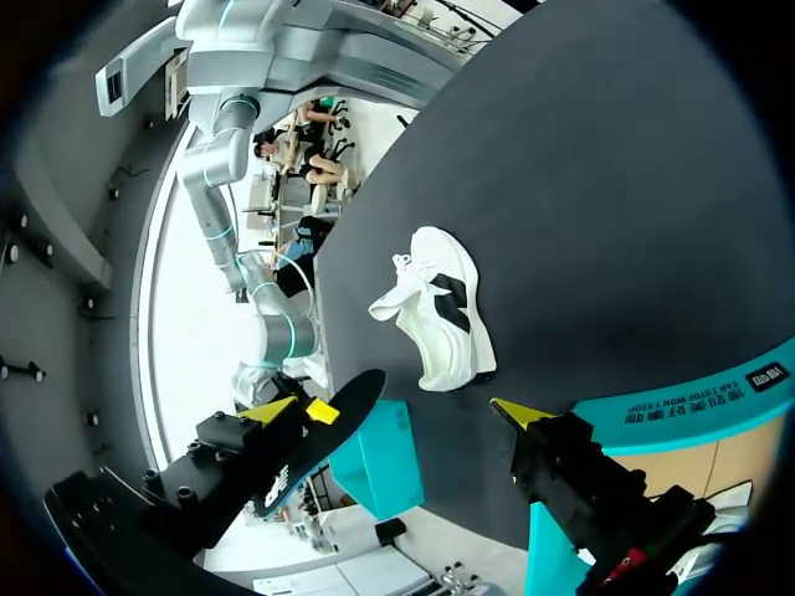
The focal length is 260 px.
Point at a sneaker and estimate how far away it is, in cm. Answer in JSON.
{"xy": [431, 298], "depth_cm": 39.1}
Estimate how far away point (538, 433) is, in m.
0.060
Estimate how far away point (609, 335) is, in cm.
23.8
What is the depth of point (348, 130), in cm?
290.4
